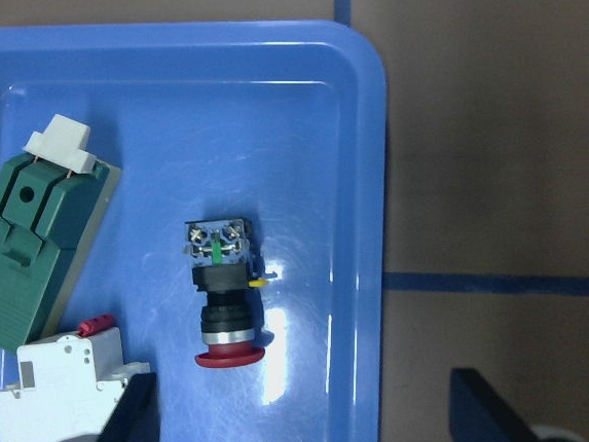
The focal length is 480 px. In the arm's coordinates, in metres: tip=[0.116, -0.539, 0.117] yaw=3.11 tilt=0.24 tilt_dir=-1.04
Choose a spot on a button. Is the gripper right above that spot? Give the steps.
Button: pixel (221, 293)
Where the gripper would land: (313, 329)
Error right in the image ≈ -0.048 m
Error up in the image ≈ 0.023 m
Image right, in the arm's axes = (cos(yaw), sin(yaw)) = (cos(3.11), sin(3.11)) = (-1.000, 0.032)
Image up, in the arm's axes = (-sin(yaw), cos(yaw)) = (-0.032, -1.000)
Move = error right * image right + error up * image up = -0.048 * (-1.000, 0.032) + 0.023 * (-0.032, -1.000) = (0.047, -0.025) m
Target = tip + move = (0.116, -0.539) + (0.047, -0.025) = (0.163, -0.564) m
Length of the move = sqrt(0.047^2 + (-0.025)^2) = 0.053 m
Lined up (within 0.02 m)? 0.053 >= 0.02, so no
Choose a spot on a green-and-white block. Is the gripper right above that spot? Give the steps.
Green-and-white block: pixel (35, 240)
Where the gripper would land: (313, 329)
Error right in the image ≈ -0.153 m
Error up in the image ≈ 0.054 m
Image right, in the arm's axes = (cos(yaw), sin(yaw)) = (cos(3.11), sin(3.11)) = (-1.000, 0.032)
Image up, in the arm's axes = (-sin(yaw), cos(yaw)) = (-0.032, -1.000)
Move = error right * image right + error up * image up = -0.153 * (-1.000, 0.032) + 0.054 * (-0.032, -1.000) = (0.151, -0.059) m
Target = tip + move = (0.116, -0.539) + (0.151, -0.059) = (0.267, -0.598) m
Length of the move = sqrt(0.151^2 + (-0.059)^2) = 0.162 m
Lined up (within 0.02 m)? 0.162 >= 0.02, so no
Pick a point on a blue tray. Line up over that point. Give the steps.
Blue tray: pixel (364, 168)
Where the gripper would land: (313, 329)
Error right in the image ≈ 0.030 m
Error up in the image ≈ 0.087 m
Image right, in the arm's axes = (cos(yaw), sin(yaw)) = (cos(3.11), sin(3.11)) = (-1.000, 0.032)
Image up, in the arm's axes = (-sin(yaw), cos(yaw)) = (-0.032, -1.000)
Move = error right * image right + error up * image up = 0.030 * (-1.000, 0.032) + 0.087 * (-0.032, -1.000) = (-0.033, -0.086) m
Target = tip + move = (0.116, -0.539) + (-0.033, -0.086) = (0.083, -0.625) m
Length of the move = sqrt((-0.033)^2 + (-0.086)^2) = 0.092 m
Already lined up (within 0.02 m)? 0.092 >= 0.02, so no
